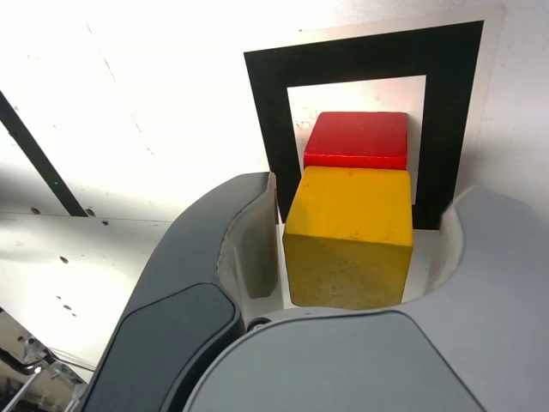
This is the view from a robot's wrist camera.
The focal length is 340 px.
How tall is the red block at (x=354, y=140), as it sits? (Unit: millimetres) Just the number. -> 39
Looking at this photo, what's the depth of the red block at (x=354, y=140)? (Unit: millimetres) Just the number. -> 140
